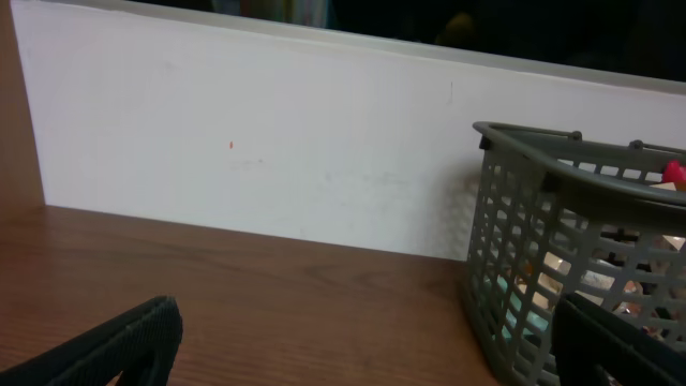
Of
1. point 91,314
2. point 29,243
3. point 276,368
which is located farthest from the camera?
point 29,243

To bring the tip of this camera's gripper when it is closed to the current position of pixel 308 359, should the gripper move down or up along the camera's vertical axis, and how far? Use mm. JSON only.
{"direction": "down", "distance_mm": 163}

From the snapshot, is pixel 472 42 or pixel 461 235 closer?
pixel 472 42

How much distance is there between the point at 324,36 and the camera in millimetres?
575

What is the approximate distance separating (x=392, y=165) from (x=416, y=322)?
0.880 feet

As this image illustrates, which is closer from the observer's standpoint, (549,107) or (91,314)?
(91,314)

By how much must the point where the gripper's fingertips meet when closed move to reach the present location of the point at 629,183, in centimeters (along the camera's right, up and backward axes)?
(20.8, 4.0, -15.5)

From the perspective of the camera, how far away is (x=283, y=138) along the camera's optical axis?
0.616 m

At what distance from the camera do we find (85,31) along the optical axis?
568 mm

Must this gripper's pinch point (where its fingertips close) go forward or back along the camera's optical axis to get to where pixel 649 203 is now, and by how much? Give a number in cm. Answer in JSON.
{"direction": "forward", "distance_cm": 15.3}

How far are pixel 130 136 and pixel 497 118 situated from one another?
651 millimetres

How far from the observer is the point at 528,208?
344 millimetres

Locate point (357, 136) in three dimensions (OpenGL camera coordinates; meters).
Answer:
(0.021, 0.098, -0.610)

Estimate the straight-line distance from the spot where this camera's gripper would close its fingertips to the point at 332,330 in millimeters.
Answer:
392

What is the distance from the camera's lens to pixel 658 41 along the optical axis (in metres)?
0.598

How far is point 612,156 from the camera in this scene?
0.517m

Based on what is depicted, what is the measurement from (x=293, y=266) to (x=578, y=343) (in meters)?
0.541

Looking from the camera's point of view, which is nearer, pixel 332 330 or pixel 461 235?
pixel 332 330

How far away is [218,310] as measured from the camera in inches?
18.38

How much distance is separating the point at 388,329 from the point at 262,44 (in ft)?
1.573

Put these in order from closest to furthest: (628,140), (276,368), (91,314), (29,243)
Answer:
(276,368) < (91,314) < (29,243) < (628,140)

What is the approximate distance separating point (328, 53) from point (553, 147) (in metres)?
0.377

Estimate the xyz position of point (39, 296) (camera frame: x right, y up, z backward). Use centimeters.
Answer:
(-39.6, -13.4, -44.5)

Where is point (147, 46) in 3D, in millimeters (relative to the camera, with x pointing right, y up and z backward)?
(-328, 243, -572)

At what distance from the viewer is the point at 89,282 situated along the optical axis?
1.587ft

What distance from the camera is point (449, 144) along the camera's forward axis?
611 millimetres

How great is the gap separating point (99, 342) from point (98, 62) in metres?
0.690
